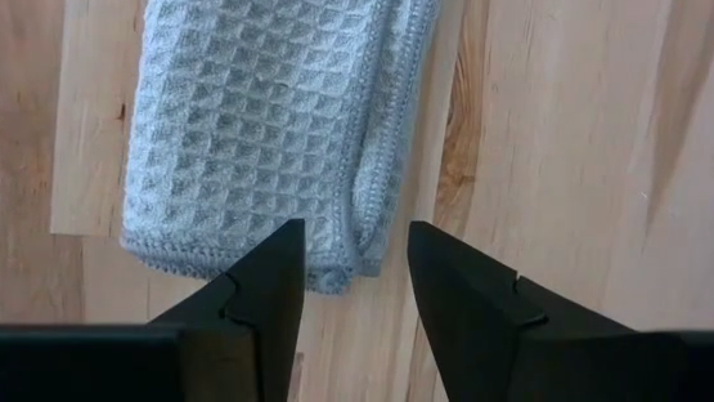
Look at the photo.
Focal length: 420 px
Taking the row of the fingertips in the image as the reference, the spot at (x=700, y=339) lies below it.
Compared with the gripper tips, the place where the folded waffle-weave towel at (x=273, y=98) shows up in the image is higher.
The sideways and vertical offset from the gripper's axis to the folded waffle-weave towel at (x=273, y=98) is 2.5 centimeters to the left and 3.4 centimeters up.
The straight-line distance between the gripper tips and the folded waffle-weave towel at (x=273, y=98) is 5.3 centimeters.
